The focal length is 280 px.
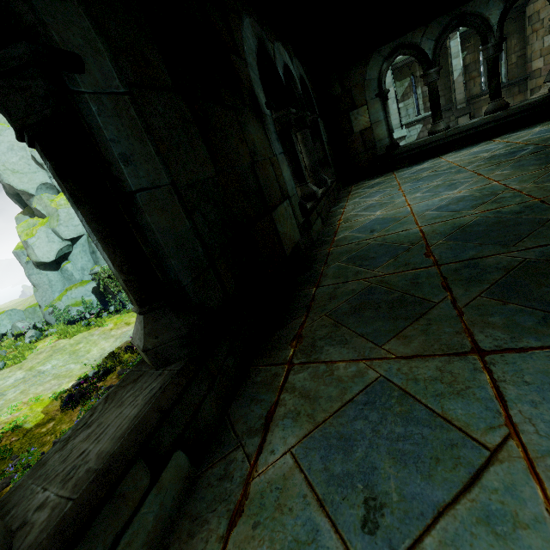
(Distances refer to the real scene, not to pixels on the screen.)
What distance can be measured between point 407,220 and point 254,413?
251 centimetres

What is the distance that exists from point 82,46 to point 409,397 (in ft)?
5.93

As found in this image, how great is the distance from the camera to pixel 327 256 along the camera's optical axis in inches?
109

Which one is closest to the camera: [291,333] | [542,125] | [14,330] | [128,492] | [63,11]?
[128,492]

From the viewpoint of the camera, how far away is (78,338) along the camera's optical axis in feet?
60.5

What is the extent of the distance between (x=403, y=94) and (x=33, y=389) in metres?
27.6

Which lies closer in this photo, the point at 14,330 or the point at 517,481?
the point at 517,481

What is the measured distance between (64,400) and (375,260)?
1567 cm

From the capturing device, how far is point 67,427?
10.9 metres

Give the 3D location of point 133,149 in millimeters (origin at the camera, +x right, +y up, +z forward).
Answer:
(-582, 519, 1133)

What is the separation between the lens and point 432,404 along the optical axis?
1.02m

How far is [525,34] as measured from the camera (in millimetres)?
15117

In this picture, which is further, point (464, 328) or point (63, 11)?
point (464, 328)

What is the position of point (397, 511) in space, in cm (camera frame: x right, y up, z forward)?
(35, -67, 78)

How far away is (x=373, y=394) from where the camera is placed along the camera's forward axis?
115 cm

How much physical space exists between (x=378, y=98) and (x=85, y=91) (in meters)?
6.15

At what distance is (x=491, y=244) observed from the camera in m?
1.87

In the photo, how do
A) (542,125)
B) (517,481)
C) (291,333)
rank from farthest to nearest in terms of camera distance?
(542,125) > (291,333) > (517,481)

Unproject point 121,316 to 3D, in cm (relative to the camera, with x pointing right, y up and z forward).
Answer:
(-1137, -309, 2039)

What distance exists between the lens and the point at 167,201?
1246 mm

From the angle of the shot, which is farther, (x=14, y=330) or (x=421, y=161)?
(x=14, y=330)

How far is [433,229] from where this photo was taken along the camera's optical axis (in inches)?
95.8

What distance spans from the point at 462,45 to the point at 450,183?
19.4 m
